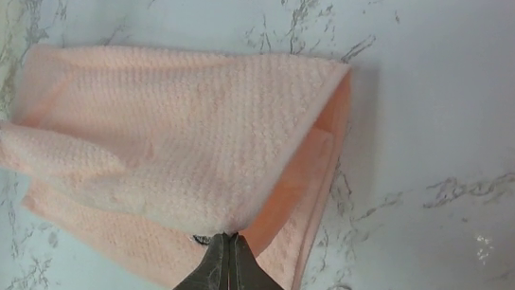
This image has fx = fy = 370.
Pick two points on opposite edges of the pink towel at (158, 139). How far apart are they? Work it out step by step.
Actual span ≈ 15.5 cm
Opposite edges: (152, 279), (162, 51)
Apparent span = √((162 - 152)² + (279 - 51)²) = 228 px
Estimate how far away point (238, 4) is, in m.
0.223
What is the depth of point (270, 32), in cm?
21.3
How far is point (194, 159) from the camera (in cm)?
18.8
